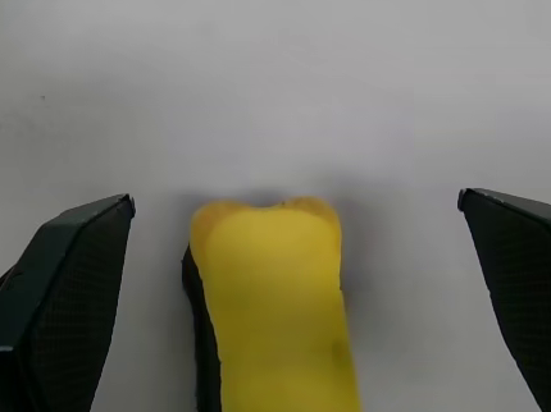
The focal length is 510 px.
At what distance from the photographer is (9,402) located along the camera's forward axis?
0.199 feet

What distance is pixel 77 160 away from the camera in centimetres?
13.1

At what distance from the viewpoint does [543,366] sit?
0.08m

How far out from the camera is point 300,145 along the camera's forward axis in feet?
0.46

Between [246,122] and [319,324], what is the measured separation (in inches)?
2.45

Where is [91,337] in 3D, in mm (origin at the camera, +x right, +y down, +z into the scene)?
(-29, 21, 79)

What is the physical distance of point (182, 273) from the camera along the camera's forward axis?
0.13 m

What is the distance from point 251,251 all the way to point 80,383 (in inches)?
1.82

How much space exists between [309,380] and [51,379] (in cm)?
5.3

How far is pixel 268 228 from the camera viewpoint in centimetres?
11.3

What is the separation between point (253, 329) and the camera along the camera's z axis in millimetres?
106

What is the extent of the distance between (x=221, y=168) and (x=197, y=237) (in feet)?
0.09

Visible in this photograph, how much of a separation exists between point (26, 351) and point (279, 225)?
6.4 cm

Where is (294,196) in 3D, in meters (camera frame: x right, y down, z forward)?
(0.005, -0.003, 0.136)

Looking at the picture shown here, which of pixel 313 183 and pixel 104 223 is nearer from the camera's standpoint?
pixel 104 223

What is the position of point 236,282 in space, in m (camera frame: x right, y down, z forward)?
(-0.008, 0.016, 0.109)

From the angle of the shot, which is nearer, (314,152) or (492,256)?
(492,256)

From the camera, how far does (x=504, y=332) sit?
0.09 m

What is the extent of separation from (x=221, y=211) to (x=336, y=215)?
2.8 centimetres

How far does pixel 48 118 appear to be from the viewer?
0.14m

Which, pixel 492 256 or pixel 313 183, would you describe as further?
pixel 313 183
